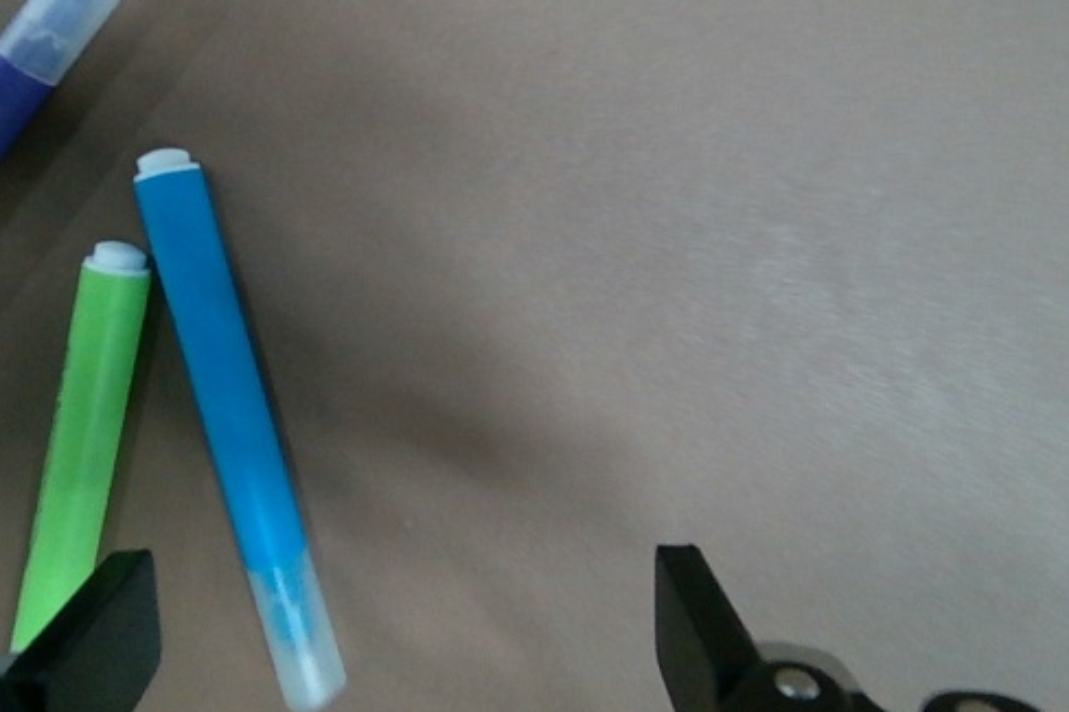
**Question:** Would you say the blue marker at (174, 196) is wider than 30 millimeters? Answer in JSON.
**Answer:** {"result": false}

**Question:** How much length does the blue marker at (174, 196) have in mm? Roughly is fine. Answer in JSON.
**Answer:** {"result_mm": 132}

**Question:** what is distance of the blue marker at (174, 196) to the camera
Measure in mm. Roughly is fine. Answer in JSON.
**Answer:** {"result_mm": 182}

